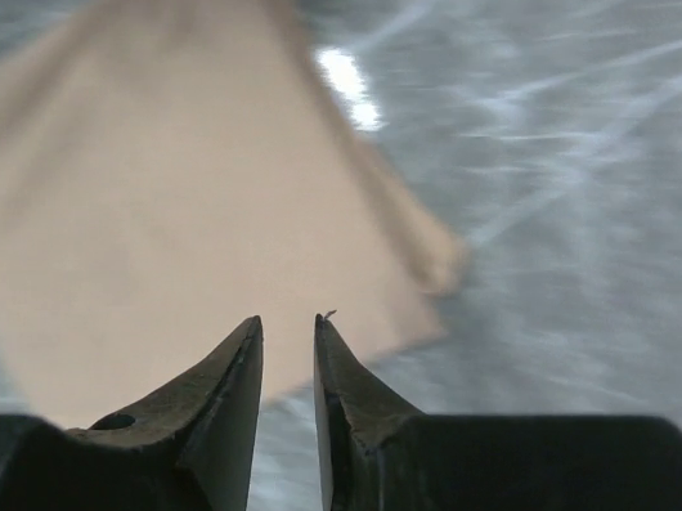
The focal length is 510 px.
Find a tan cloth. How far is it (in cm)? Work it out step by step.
Location: (149, 180)
Edge pixels: (64, 24), (281, 393)
Span in the image = √((281 − 64)² + (393 − 24)²) = 428 px
True span ≈ 22.8 cm
Depth = focal length × true span ÷ span in the image = 510 × 22.8 ÷ 428 = 27.2 cm
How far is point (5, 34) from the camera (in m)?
0.270
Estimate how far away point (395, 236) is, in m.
0.255
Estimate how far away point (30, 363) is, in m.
0.297
